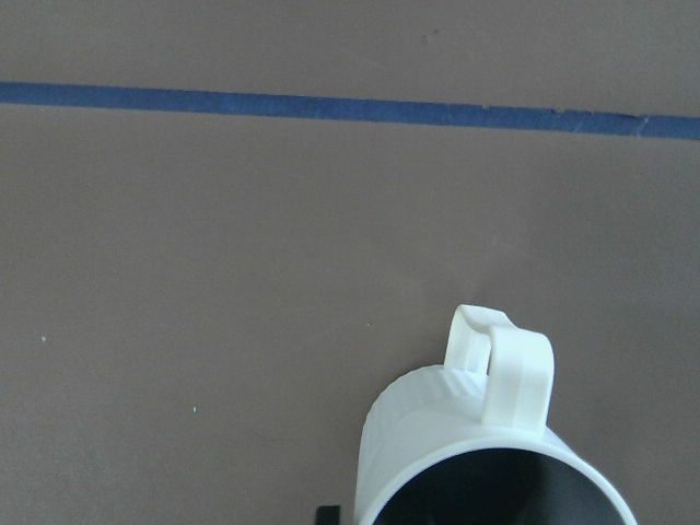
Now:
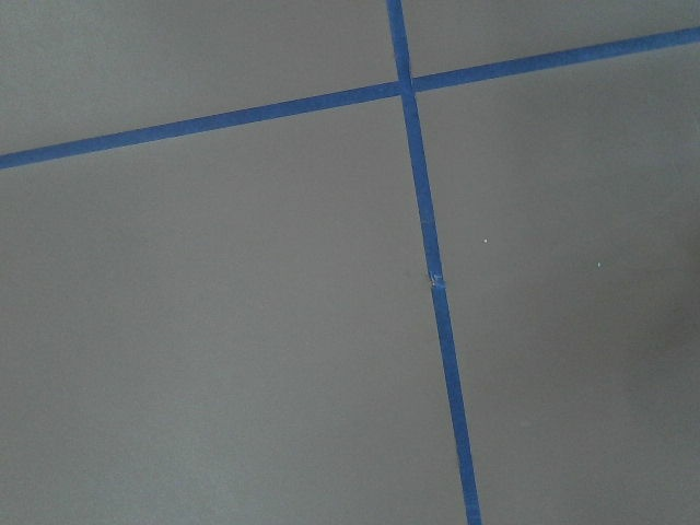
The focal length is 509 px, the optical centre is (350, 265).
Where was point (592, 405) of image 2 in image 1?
out of view
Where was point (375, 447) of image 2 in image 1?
out of view
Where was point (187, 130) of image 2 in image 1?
out of view
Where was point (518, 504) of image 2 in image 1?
out of view
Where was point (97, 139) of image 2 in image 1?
out of view
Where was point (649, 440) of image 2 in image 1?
out of view
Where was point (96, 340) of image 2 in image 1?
out of view
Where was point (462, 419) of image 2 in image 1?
out of view
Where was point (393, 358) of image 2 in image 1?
out of view
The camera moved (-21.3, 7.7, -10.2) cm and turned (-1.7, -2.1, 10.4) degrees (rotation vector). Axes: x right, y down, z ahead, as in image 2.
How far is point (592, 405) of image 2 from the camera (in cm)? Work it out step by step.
Same point in image 1: out of view, so can't triangulate
Depth ~ 35.7 cm
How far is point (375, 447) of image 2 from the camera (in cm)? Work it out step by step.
Same point in image 1: out of view, so can't triangulate
Depth ~ 36.8 cm
